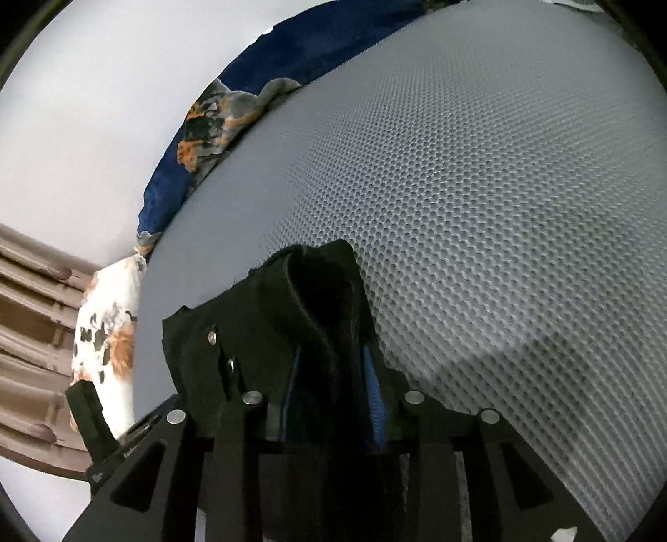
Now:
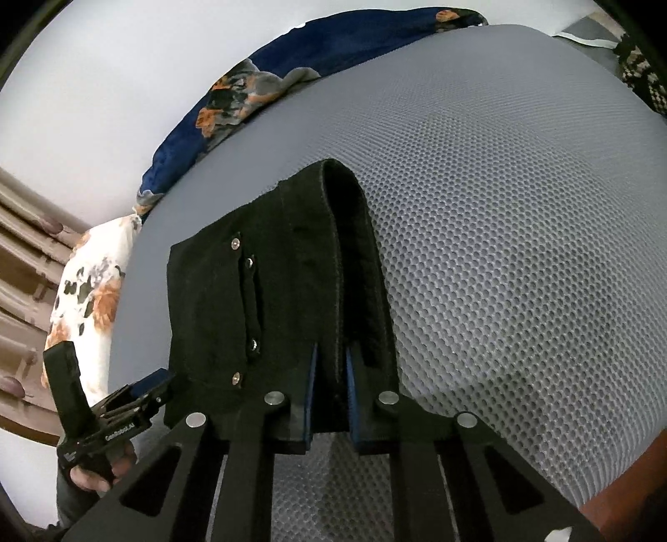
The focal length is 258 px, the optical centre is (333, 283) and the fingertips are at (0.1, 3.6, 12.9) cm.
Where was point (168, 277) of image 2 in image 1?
[166, 355]
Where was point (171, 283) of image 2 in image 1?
[169, 362]
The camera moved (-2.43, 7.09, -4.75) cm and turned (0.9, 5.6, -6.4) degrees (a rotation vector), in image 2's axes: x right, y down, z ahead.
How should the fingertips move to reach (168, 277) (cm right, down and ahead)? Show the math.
In image 1: (166, 355)
Lens distortion: too large to triangulate
Depth ≈ 27.2 cm
Right of the camera ≈ -20.5 cm
Down from the camera ≈ -0.7 cm
From the fingertips = (right, down, depth) - fingertips = (-20.5, -0.7, 27.2) - (0.1, 3.6, 12.9) = (-20.6, -4.3, 14.3) cm
Between the fingers? no
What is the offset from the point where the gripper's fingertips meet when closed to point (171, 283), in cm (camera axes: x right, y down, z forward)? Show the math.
In image 1: (169, 362)
Lens distortion: too large to triangulate
Depth ≈ 26.8 cm
Right of the camera ≈ -19.7 cm
Down from the camera ≈ 0.0 cm
From the fingertips = (right, down, depth) - fingertips = (-19.7, 0.0, 26.8) - (0.1, 3.6, 12.9) = (-19.8, -3.6, 13.9) cm
Between the fingers? no
